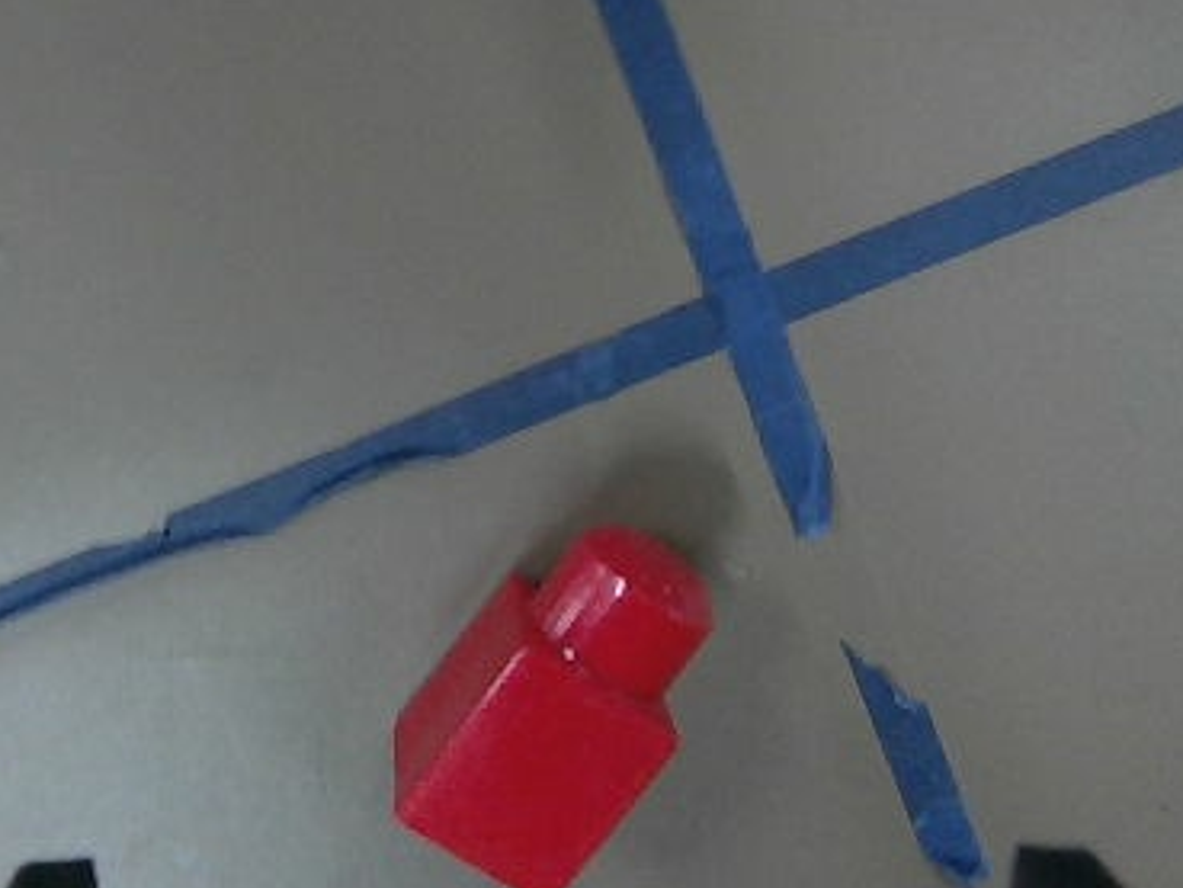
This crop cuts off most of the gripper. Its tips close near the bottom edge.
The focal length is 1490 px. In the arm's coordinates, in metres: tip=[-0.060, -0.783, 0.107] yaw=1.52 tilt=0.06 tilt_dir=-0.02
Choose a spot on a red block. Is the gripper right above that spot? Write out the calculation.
Red block: at (533, 735)
Spot straight below the gripper: (509, 623)
Offset right in the image ~ 0.004 m
Offset up in the image ~ -0.016 m
Image right, in the arm's axes = (cos(yaw), sin(yaw)) = (cos(1.52), sin(1.52)) = (0.051, 0.999)
Image up, in the arm's axes = (-sin(yaw), cos(yaw)) = (-0.999, 0.051)
Move = offset right * image right + offset up * image up = 0.004 * (0.051, 0.999) + (-0.016) * (-0.999, 0.051) = (0.016, 0.003) m
Target = tip + move = (-0.060, -0.783) + (0.016, 0.003) = (-0.044, -0.780) m
Length of the move = sqrt(0.016**2 + 0.003**2) = 0.016 m
Lined up (within 0.02 m)? 0.016 < 0.02, so yes
